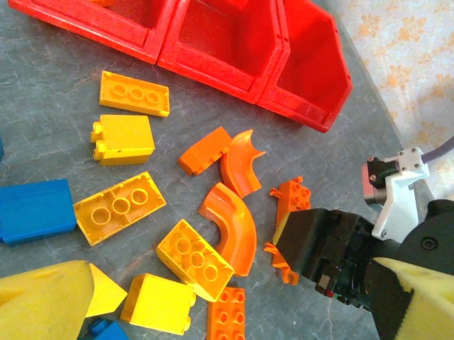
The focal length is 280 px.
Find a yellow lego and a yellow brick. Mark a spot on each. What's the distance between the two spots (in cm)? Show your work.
Yellow lego: pixel (183, 251), depth ≈ 22.2 cm
Yellow brick: pixel (111, 210), depth ≈ 20.5 cm
Gap in the image plane ≈ 6.2 cm
Depth gap = 22.2 − 20.5 = 1.7 cm
Distance = √(gap in the image plane² + depth gap²) = √(6.2² + 1.7²) = 6.4 cm
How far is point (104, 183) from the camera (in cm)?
23.0
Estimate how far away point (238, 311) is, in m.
0.238
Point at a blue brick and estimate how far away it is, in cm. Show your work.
Position in the image: (37, 210)
Edge pixels: (31, 184), (39, 238)
Apparent span = √((39 − 31)² + (238 − 184)²) = 55 px
Physical span ≈ 3.4 cm
Distance = focal length × physical span / apparent span = 280 × 3.4 / 55 = 17.3 cm
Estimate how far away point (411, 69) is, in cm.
58.2
